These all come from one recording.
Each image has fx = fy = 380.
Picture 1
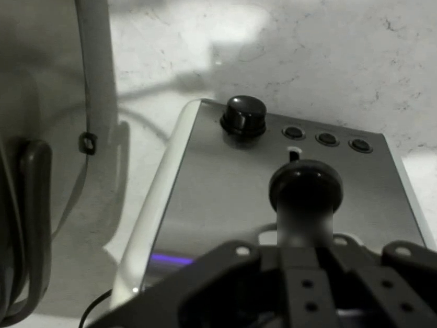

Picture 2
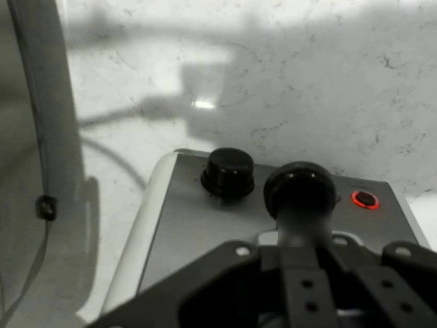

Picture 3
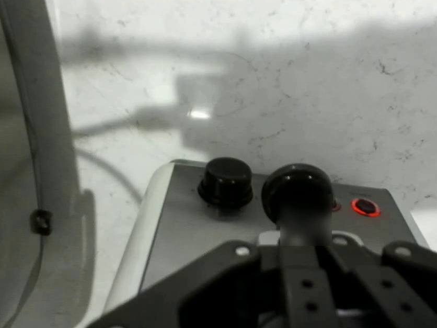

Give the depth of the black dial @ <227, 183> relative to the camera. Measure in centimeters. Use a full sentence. Relative to the camera, the black dial @ <227, 183> sits at a depth of 19.0 centimetres.
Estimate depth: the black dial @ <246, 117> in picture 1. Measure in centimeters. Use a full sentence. The distance from the camera to the black dial @ <246, 117> in picture 1 comes out to 23.0 centimetres.
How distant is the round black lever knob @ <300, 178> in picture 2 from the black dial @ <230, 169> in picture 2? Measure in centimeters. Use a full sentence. A string stretched from the black dial @ <230, 169> in picture 2 to the round black lever knob @ <300, 178> in picture 2 would measure 4.3 centimetres.
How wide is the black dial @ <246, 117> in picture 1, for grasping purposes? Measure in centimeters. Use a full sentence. Side to side, the width of the black dial @ <246, 117> in picture 1 is about 2.6 centimetres.
